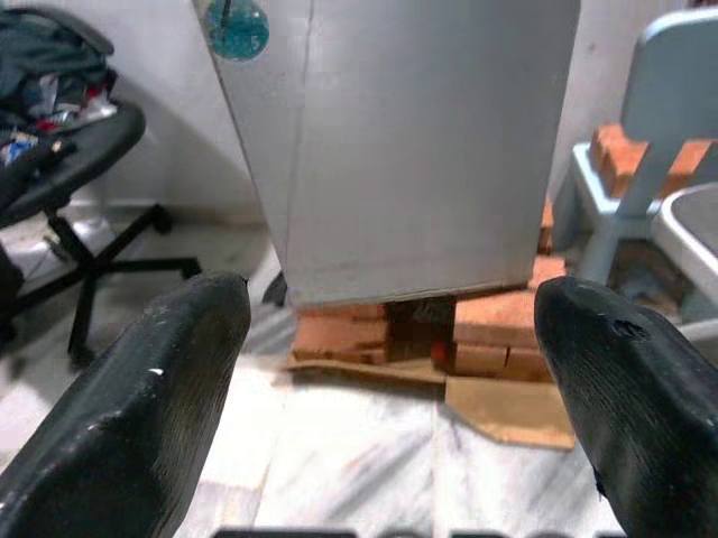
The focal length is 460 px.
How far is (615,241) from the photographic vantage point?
88.2cm

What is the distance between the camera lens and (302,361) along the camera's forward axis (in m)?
0.987

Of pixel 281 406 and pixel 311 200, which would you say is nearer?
pixel 311 200

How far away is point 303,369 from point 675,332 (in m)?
0.982

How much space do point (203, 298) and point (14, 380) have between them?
4.454ft

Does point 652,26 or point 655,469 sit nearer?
point 655,469

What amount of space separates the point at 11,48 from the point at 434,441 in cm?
116.6

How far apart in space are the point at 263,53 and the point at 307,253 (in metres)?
0.333

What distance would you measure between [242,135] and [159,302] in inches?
23.71

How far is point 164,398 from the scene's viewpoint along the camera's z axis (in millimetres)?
63

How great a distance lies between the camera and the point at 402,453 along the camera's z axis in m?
0.870

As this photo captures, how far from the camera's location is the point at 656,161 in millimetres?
741

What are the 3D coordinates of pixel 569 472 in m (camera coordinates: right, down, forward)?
(0.365, 0.361, 0.809)

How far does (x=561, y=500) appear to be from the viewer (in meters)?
0.778

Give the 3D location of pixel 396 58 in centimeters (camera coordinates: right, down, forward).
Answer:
(3.8, -26.2, 55.7)

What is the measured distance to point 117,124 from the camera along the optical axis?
1001mm

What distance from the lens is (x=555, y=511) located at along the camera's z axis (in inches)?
30.18

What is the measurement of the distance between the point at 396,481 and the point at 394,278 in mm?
375

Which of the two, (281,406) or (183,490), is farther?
(281,406)

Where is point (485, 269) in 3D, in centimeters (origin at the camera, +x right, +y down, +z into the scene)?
(21.3, -0.2, 80.9)

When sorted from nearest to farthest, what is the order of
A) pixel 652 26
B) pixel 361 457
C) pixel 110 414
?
pixel 110 414, pixel 652 26, pixel 361 457

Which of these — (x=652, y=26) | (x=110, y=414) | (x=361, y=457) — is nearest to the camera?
(x=110, y=414)

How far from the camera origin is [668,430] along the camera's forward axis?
0.061 m
